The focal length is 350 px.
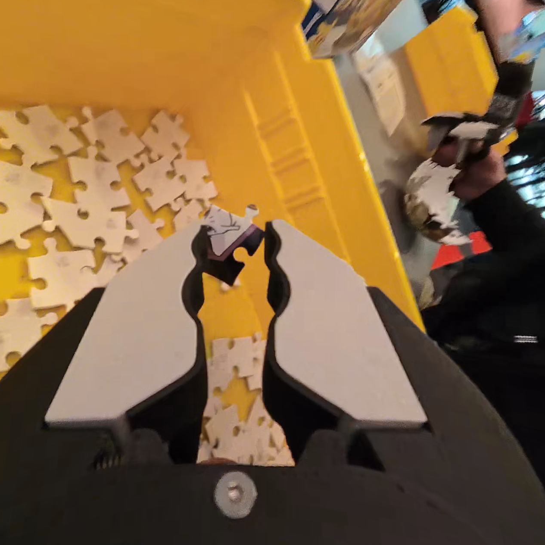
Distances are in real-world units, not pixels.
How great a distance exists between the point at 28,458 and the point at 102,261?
12.8cm

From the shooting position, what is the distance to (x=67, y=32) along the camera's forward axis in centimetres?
12.4

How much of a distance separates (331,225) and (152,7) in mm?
135

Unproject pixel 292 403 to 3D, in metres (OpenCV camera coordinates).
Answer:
(0.003, 0.026, 0.071)

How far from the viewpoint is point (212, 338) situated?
0.695 ft

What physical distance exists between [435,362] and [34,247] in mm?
160

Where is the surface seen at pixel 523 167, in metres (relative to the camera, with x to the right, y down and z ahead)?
(2.242, -0.964, 3.345)

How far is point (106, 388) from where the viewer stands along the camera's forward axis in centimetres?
6.6

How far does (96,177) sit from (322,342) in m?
0.15

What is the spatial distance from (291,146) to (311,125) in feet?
0.05

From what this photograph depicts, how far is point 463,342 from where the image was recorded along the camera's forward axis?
36.7 cm

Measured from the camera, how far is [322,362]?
7.5cm

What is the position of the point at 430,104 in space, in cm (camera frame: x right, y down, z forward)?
(30.9, -33.8, 71.0)

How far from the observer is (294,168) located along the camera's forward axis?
202 millimetres

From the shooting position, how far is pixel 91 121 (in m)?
0.17

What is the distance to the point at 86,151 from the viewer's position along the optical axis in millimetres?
167

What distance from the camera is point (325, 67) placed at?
6.99 inches
